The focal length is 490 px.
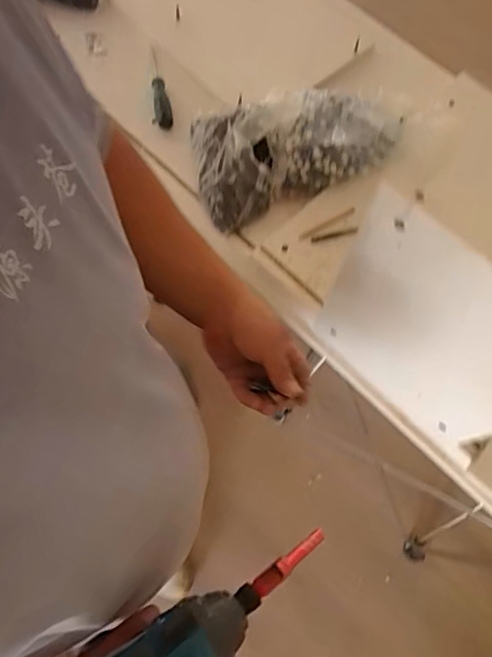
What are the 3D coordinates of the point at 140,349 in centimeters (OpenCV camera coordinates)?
(-7.5, 1.5, 35.2)

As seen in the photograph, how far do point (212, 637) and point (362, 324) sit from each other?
0.40 metres

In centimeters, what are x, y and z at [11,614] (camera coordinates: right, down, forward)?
(-12.7, 15.5, 26.6)

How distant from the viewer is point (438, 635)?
4.328 feet

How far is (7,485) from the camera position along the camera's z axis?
0.24 meters

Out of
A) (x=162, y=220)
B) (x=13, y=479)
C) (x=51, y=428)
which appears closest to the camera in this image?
(x=13, y=479)

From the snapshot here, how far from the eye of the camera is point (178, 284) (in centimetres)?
52.2

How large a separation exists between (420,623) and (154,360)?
52.57 inches

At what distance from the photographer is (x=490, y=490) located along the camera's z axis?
2.256ft

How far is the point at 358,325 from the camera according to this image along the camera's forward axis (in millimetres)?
643

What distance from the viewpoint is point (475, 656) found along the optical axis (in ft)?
4.27

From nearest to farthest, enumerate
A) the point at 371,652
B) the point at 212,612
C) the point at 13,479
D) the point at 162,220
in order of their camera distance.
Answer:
1. the point at 13,479
2. the point at 212,612
3. the point at 162,220
4. the point at 371,652

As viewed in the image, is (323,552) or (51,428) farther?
(323,552)

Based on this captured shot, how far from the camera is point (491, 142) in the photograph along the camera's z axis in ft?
2.37

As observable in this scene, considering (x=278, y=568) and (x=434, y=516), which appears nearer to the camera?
(x=278, y=568)

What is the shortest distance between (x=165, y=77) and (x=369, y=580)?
1.35 metres

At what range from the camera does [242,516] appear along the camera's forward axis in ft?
4.73

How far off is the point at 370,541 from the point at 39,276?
53.94 inches

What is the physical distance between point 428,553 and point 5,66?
4.667ft

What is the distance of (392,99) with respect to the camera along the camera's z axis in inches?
36.66

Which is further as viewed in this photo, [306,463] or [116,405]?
[306,463]

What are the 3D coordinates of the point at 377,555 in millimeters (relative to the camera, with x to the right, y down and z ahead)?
(366, 633, 1370)

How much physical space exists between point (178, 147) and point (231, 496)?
1.02 meters
